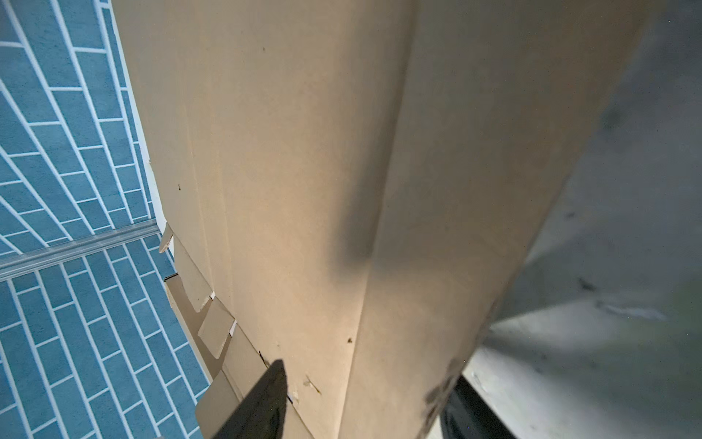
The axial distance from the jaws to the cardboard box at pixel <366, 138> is 1.1 in.
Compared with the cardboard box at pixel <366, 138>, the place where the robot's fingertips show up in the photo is lower.
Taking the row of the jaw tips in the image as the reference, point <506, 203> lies above it.
